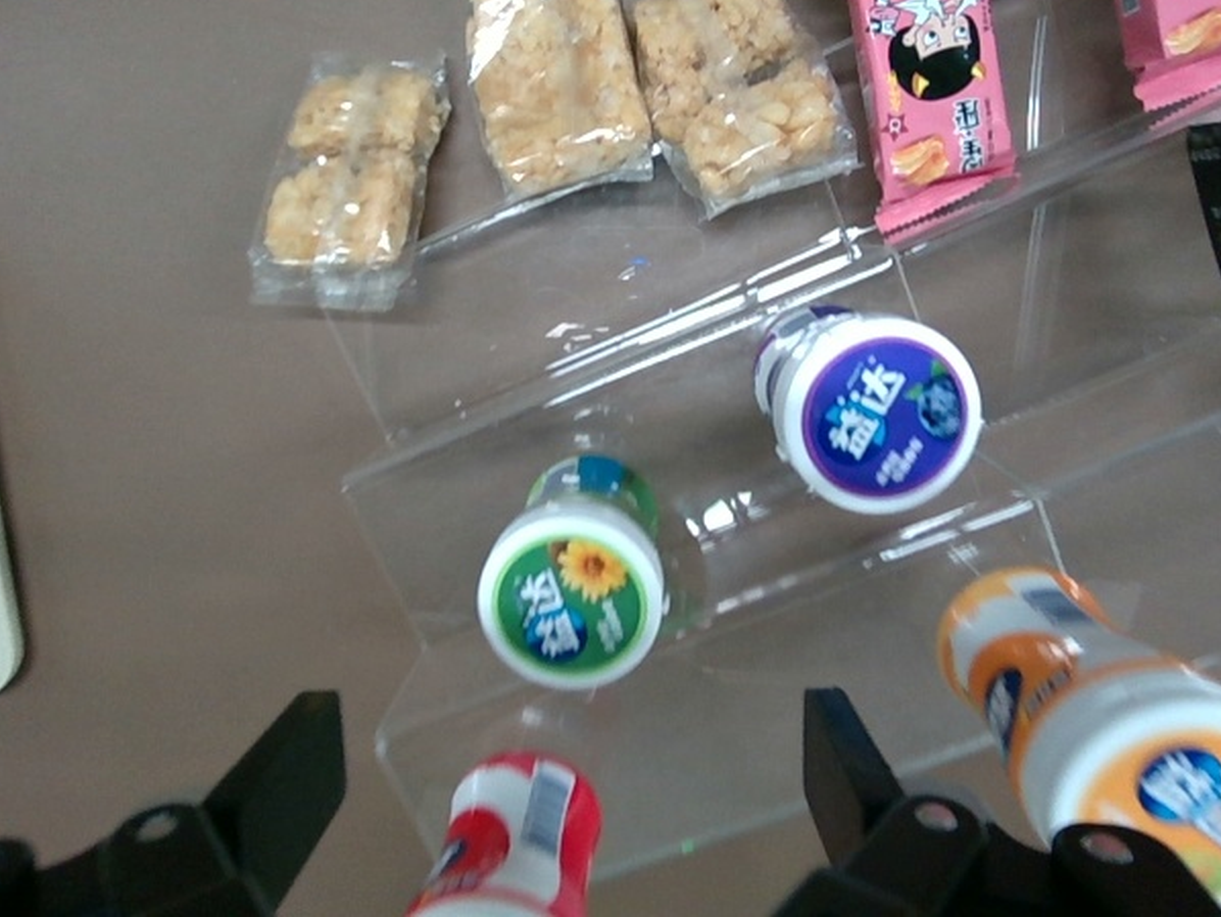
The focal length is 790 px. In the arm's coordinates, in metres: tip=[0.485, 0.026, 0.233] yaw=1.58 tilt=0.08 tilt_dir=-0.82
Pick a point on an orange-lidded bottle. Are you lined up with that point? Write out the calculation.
Orange-lidded bottle: at (1111, 734)
Going straight down, the gripper lands at: (612, 566)
Offset right in the picture ~ 0.111 m
Offset up in the picture ~ -0.016 m
Picture right, in the arm's axes = (cos(yaw), sin(yaw)) = (cos(1.58), sin(1.58)) = (-0.009, 1.000)
Picture up, in the arm's axes = (-sin(yaw), cos(yaw)) = (-1.000, -0.009)
Move = offset right * picture right + offset up * picture up = 0.111 * (-0.009, 1.000) + (-0.016) * (-1.000, -0.009) = (0.015, 0.111) m
Goal = tip + move = (0.485, 0.026) + (0.015, 0.111) = (0.500, 0.137) m
Distance to move = sqrt(0.015**2 + 0.111**2) = 0.112 m
Lined up (within 0.02 m)? 0.112 >= 0.02, so no
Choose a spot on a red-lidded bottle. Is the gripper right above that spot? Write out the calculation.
Red-lidded bottle: at (509, 838)
Going straight down, the gripper lands at: (612, 566)
Offset right in the picture ~ -0.030 m
Offset up in the picture ~ -0.076 m
Picture right, in the arm's axes = (cos(yaw), sin(yaw)) = (cos(1.58), sin(1.58)) = (-0.009, 1.000)
Picture up, in the arm's axes = (-sin(yaw), cos(yaw)) = (-1.000, -0.009)
Move = offset right * picture right + offset up * picture up = -0.030 * (-0.009, 1.000) + (-0.076) * (-1.000, -0.009) = (0.076, -0.029) m
Goal = tip + move = (0.485, 0.026) + (0.076, -0.029) = (0.561, -0.003) m
Distance to move = sqrt(0.076**2 + (-0.029)**2) = 0.081 m
Lined up (within 0.02 m)? 0.081 >= 0.02, so no
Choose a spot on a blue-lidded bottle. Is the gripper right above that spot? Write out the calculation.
Blue-lidded bottle: at (872, 411)
Going straight down, the gripper lands at: (612, 566)
Offset right in the picture ~ 0.072 m
Offset up in the picture ~ 0.044 m
Picture right, in the arm's axes = (cos(yaw), sin(yaw)) = (cos(1.58), sin(1.58)) = (-0.009, 1.000)
Picture up, in the arm's axes = (-sin(yaw), cos(yaw)) = (-1.000, -0.009)
Move = offset right * picture right + offset up * picture up = 0.072 * (-0.009, 1.000) + 0.044 * (-1.000, -0.009) = (-0.045, 0.072) m
Goal = tip + move = (0.485, 0.026) + (-0.045, 0.072) = (0.440, 0.098) m
Distance to move = sqrt((-0.045)**2 + 0.072**2) = 0.085 m
Lined up (within 0.02 m)? 0.085 >= 0.02, so no
